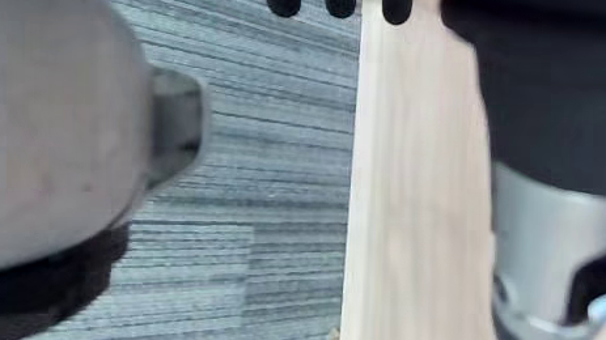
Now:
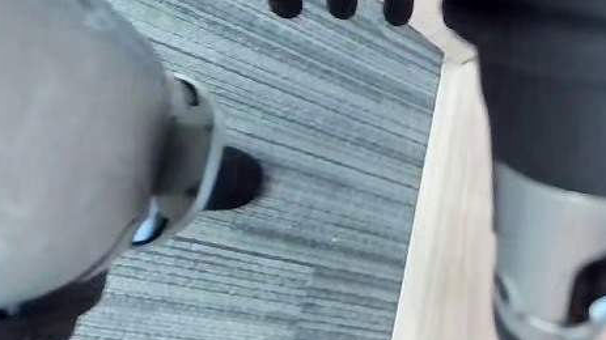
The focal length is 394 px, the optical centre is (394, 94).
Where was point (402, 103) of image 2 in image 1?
[325, 50]
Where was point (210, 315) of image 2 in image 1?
[149, 290]
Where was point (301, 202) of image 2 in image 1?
[230, 164]
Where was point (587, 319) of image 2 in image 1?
on the gripper
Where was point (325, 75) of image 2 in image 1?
[232, 28]
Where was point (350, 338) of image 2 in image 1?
[303, 283]
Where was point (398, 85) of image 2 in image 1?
[318, 31]
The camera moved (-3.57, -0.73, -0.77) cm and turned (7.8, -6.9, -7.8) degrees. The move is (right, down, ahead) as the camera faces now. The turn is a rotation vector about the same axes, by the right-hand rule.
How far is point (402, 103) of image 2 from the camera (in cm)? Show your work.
Same point in image 1: (325, 50)
Lens distortion: small
With the camera's turn undone = (325, 50) rotated by (-7.8, 6.9, 7.8) degrees = (376, 98)
Parallax in x = 376 - 402 = -26 px
Pixels from centre = 376 - 394 = -18 px
Depth = (focal length × move right - pixels from centre × move ahead) / parallax = (394 × (-3.57) - (-18) × (-0.77)) / (-26) = (-1406.58 - 13.86) / (-26) = -1420.44 / (-26) = 54.6 cm
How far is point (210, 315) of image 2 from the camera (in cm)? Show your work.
Same point in image 1: (149, 290)
Lens distortion: small
With the camera's turn undone = (149, 290) rotated by (-7.8, 6.9, 7.8) degrees = (168, 312)
Parallax in x = 168 - 210 = -42 px
Pixels from centre = 168 - 394 = -226 px
Depth = (focal length × move right - pixels from centre × move ahead) / parallax = (394 × (-3.57) - (-226) × (-0.77)) / (-42) = (-1406.58 - 174.02) / (-42) = -1580.6 / (-42) = 37.6 cm
